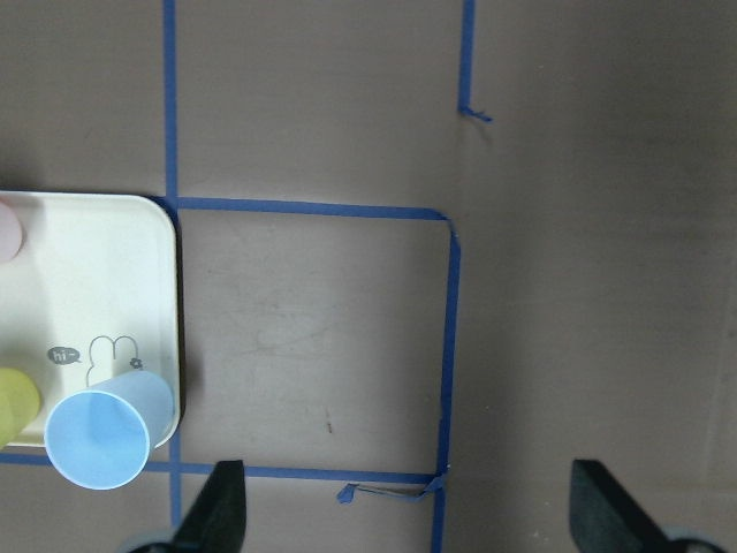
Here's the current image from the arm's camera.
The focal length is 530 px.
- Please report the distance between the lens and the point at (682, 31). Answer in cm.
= 43.0
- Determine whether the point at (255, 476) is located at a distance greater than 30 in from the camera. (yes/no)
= no
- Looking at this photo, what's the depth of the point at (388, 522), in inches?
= 19.3
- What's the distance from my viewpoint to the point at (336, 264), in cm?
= 45.7
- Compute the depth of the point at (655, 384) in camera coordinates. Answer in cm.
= 47.1
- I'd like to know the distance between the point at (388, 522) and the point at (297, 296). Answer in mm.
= 225
